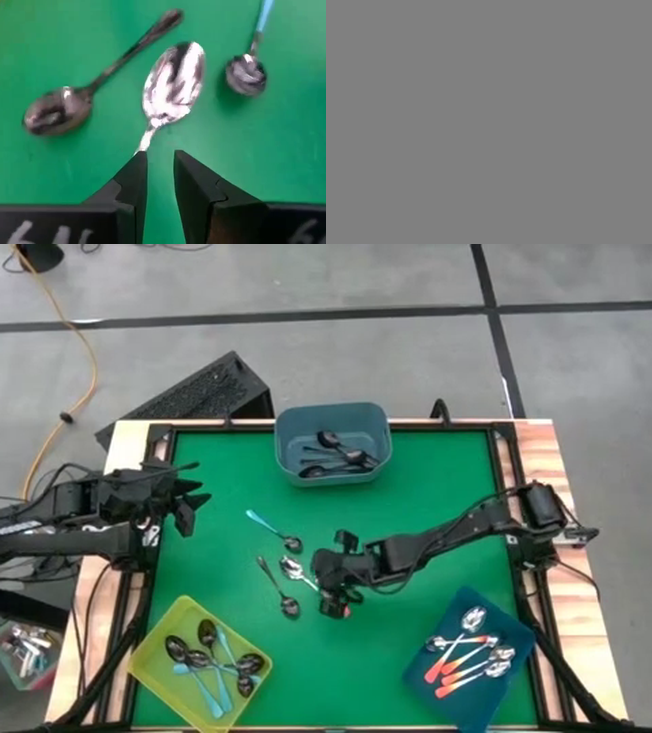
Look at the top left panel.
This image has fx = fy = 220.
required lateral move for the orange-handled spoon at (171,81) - Right.
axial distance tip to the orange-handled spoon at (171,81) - 6.6 cm.
